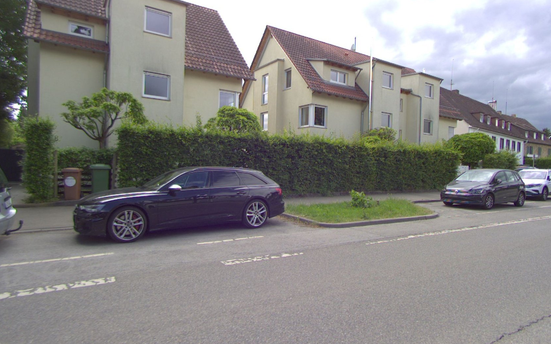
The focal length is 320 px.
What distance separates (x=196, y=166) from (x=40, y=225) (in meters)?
5.18

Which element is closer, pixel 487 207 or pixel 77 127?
pixel 487 207

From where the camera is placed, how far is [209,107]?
1695 cm

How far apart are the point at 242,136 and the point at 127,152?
419cm

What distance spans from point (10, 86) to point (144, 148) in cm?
1688

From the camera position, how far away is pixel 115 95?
1145cm

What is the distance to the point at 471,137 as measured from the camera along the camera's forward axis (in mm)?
24131

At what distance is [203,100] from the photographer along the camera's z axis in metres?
16.8

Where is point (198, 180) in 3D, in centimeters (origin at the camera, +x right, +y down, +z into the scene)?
(-186, 21, 783)

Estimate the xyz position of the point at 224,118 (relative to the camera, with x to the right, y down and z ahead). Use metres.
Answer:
(-2.08, -2.09, 13.22)

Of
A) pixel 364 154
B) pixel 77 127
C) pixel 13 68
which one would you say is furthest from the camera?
pixel 13 68

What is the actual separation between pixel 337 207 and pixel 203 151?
17.0ft

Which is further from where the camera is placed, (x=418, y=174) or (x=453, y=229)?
(x=418, y=174)

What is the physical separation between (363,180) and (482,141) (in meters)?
13.5

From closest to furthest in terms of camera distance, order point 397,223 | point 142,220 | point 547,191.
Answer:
point 142,220 → point 397,223 → point 547,191

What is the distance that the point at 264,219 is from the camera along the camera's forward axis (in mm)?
8623

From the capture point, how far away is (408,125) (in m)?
25.4

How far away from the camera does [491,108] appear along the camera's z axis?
5288 centimetres

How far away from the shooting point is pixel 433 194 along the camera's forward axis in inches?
646

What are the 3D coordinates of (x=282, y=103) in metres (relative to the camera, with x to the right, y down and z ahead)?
(0.52, -4.67, 23.05)

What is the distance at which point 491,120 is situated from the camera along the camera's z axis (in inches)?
1752

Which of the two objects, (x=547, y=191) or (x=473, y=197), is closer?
(x=473, y=197)

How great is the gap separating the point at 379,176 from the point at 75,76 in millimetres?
14887
